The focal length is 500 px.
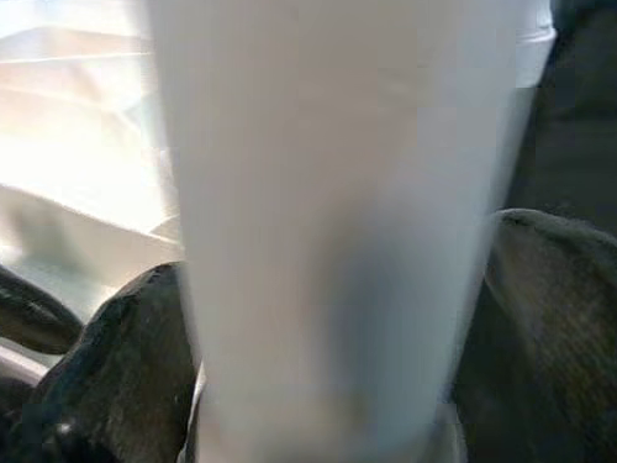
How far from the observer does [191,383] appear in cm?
8.1

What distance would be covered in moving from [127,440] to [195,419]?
17 mm

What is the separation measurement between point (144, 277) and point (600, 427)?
0.230 ft

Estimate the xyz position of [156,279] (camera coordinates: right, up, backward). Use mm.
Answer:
(-25, -8, -82)

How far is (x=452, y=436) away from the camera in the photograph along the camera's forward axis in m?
0.082

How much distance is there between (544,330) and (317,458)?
0.123 feet

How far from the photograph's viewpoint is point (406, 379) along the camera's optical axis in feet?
0.215

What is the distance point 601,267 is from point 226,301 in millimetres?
52

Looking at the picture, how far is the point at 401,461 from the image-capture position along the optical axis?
0.234 feet

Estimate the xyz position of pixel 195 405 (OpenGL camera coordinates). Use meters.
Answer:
(-0.018, -0.028, -0.080)

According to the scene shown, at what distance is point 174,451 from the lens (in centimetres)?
7.8

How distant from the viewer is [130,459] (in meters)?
0.066

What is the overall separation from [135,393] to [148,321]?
10 millimetres

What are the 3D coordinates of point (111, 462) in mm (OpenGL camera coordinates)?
(-24, -28, -62)

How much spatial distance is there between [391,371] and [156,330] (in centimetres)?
3.4

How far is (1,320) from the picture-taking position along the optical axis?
13.5 cm

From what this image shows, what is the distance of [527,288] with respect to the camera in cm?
7.9

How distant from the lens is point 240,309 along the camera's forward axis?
58 millimetres
